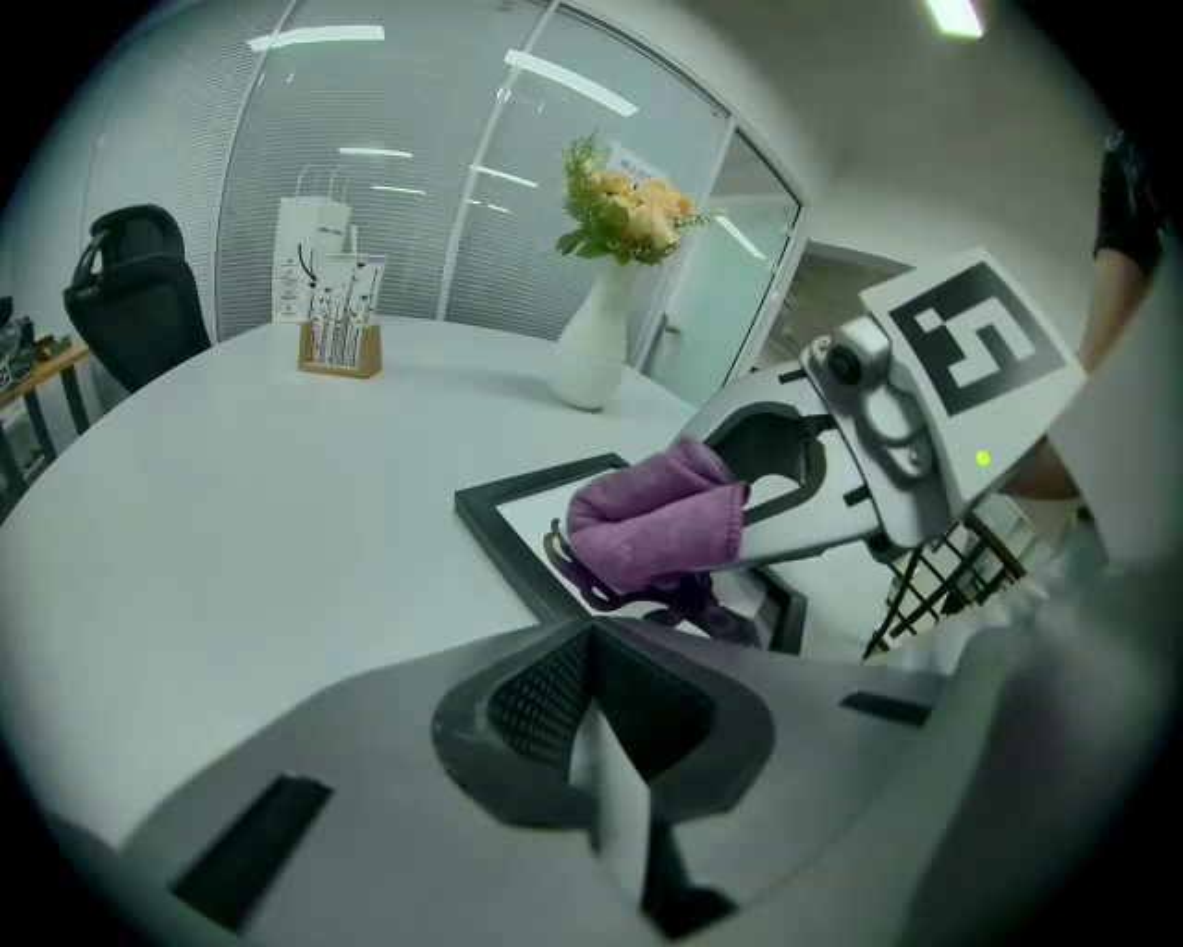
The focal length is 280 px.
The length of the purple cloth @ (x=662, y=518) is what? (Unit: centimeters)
That's around 8.3 centimeters.
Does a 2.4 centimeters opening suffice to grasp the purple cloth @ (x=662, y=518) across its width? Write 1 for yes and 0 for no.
0
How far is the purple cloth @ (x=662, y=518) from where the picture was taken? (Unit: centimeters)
11.9 centimeters from the camera.
